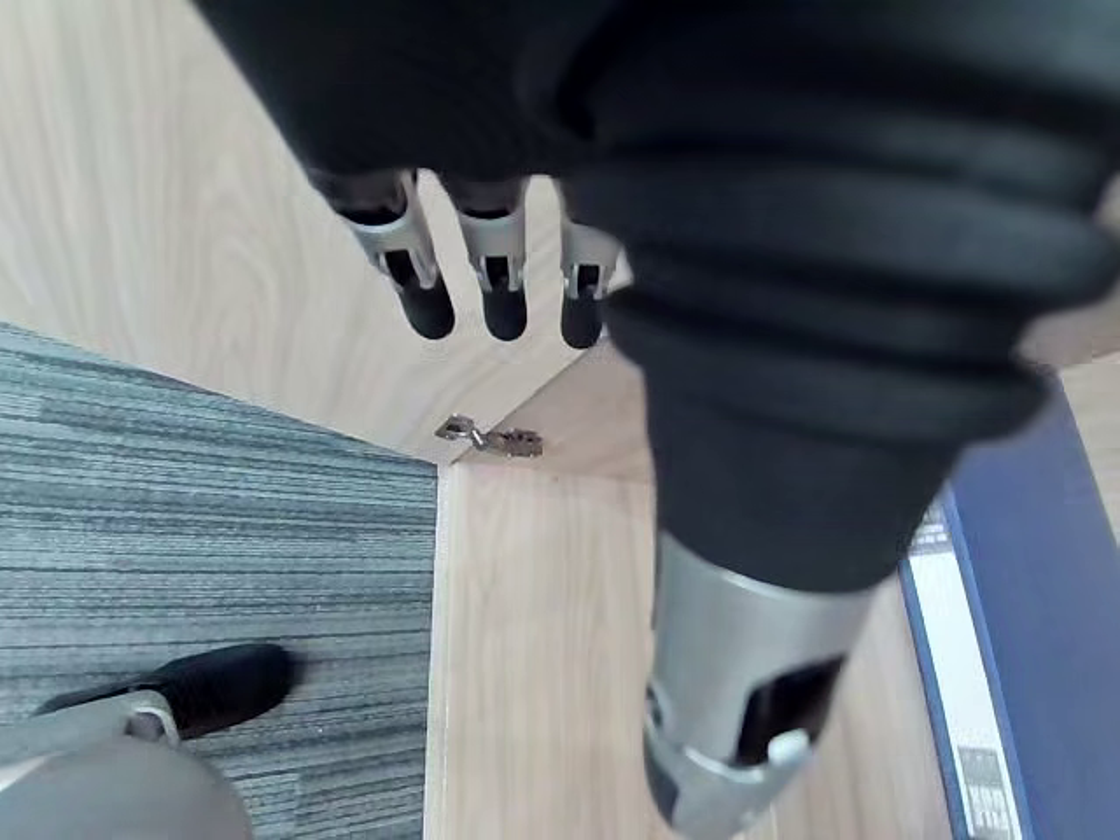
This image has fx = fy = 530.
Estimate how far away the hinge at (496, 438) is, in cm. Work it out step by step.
Physical span ≈ 9.9 cm
Edges: (441, 426), (542, 449)
Span in the image = sqrt((542 - 441)^2 + (449 - 426)^2) = 104 px
Depth = focal length * physical span / span in the image = 530 * 9.9 / 104 = 50.5 cm
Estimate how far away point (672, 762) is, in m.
0.08
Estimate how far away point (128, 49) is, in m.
0.19
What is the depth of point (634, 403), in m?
0.41
